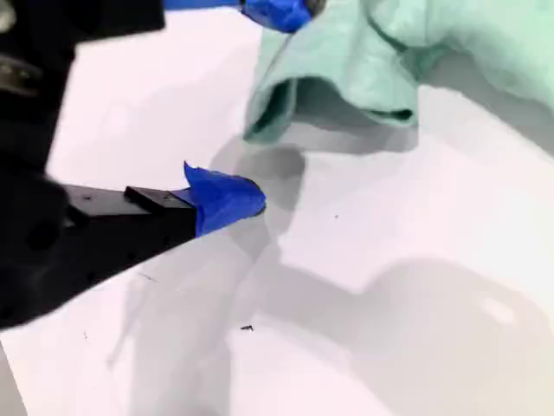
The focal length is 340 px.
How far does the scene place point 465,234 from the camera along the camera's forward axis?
134 mm

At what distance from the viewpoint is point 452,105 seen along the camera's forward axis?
14.8 centimetres

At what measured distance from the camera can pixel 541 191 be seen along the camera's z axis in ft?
0.416

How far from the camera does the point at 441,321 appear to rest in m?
0.131

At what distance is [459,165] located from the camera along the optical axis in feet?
0.463

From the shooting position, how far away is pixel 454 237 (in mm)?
136

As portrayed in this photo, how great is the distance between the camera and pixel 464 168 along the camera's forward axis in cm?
14.0
